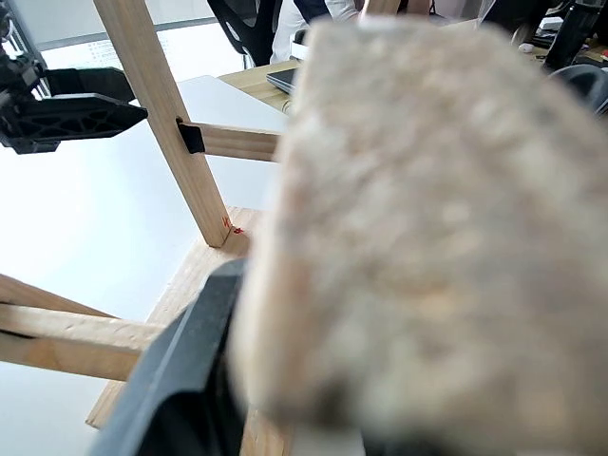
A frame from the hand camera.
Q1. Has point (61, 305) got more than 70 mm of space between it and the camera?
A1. yes

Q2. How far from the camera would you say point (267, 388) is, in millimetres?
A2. 60 mm

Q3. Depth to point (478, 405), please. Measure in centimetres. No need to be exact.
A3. 6 cm

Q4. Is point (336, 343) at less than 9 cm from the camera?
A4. yes

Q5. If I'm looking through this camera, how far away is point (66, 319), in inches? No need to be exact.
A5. 5 in

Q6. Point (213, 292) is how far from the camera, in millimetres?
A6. 72 mm

